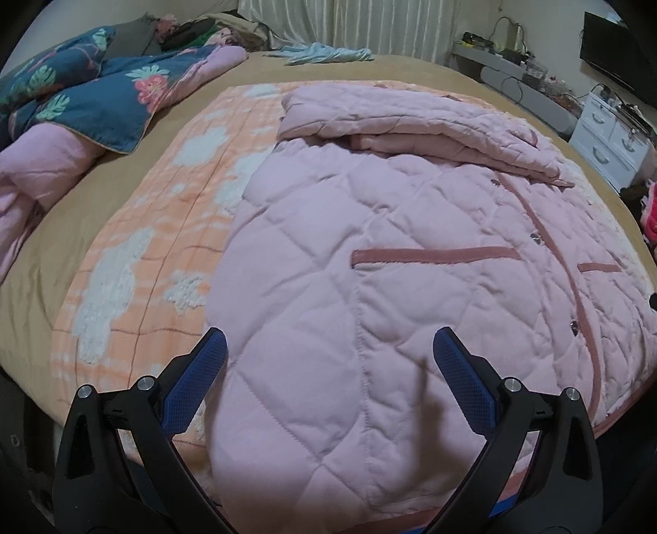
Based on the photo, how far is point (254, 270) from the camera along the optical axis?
0.144 m

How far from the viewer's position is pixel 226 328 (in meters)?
0.125

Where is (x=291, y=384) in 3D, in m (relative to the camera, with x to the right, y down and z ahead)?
(-0.017, 0.058, 0.109)

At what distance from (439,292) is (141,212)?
0.325 metres

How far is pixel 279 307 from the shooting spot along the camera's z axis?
5.16 inches

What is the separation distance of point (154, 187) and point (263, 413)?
33.0 centimetres

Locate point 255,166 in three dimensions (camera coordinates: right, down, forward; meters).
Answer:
(-0.090, -0.118, 0.289)

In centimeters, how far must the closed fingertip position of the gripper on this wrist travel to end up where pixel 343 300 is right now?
2.0

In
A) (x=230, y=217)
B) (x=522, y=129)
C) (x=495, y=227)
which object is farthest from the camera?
(x=522, y=129)

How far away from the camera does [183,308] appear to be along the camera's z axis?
0.161 meters

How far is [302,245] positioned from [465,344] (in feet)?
0.375

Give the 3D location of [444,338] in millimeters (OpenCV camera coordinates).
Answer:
(50, 33, 97)

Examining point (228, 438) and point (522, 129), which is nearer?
point (228, 438)

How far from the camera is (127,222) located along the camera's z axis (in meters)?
0.235

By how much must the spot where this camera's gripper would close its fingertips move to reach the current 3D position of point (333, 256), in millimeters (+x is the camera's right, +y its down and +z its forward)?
(3, -38, 27)

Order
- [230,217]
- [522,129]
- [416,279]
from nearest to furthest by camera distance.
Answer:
1. [416,279]
2. [230,217]
3. [522,129]

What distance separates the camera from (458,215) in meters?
0.194

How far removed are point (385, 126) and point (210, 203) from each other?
0.210m

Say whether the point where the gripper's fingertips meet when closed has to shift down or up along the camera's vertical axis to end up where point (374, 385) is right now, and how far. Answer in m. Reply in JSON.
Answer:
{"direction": "down", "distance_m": 0.031}

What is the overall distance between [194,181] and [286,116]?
0.142 m

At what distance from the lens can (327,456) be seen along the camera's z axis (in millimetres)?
102

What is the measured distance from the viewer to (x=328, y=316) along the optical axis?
0.133 metres

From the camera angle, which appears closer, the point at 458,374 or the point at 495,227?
the point at 458,374

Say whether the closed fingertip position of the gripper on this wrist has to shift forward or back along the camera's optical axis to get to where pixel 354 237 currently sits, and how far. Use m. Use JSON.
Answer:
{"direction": "forward", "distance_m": 0.043}

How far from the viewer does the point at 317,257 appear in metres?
0.154

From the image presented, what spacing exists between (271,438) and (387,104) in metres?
0.368

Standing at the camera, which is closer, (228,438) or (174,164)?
(228,438)
